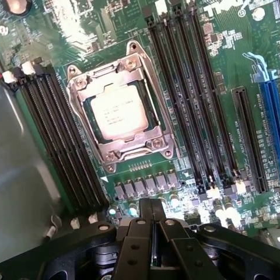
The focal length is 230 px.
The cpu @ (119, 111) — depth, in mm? 194mm
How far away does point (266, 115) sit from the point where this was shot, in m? 0.185m
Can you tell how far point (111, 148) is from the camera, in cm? 20.4cm
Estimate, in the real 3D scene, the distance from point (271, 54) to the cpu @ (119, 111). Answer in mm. 123mm
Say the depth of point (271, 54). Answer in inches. 6.8in
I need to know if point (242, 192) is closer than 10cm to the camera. No
